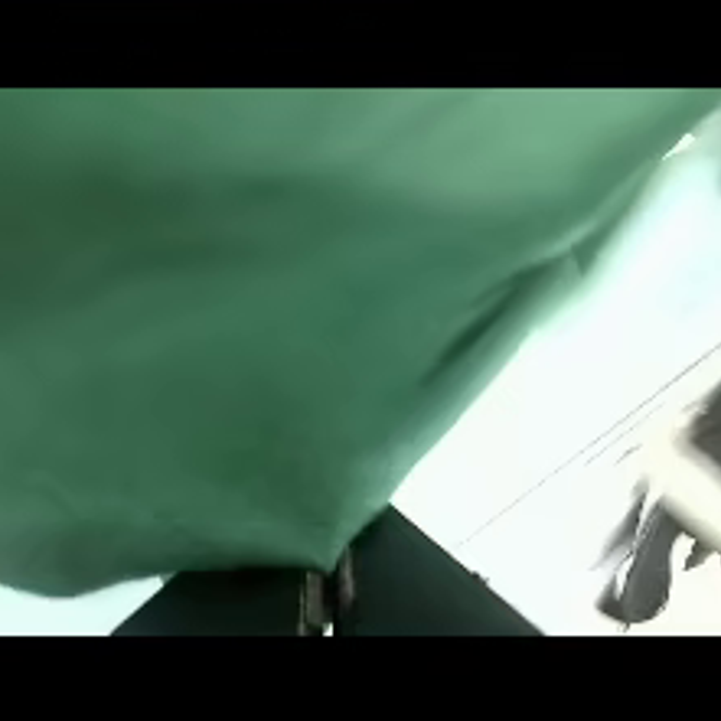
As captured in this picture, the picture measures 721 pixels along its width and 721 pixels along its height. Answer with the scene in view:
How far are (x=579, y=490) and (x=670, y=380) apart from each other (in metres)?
0.103

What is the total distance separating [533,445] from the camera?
43.0cm

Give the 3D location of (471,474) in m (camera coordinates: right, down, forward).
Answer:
(0.056, 0.058, 0.396)

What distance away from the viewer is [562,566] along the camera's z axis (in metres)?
0.518

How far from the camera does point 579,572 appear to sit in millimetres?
541

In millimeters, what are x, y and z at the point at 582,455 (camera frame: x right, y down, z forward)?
(134, 57, 476)

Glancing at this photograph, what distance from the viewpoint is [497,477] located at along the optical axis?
416 mm

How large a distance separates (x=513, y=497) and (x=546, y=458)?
0.030 m

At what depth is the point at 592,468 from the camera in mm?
493

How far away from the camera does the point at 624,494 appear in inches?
21.42

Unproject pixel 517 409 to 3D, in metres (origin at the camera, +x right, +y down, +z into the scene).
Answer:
(0.080, 0.025, 0.403)

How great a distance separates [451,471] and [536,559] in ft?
0.460

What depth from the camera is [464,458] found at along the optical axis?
1.265ft

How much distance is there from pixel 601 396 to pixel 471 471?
11.8 centimetres

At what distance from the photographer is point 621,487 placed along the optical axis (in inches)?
21.07

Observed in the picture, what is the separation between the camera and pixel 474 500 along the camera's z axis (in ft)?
1.339
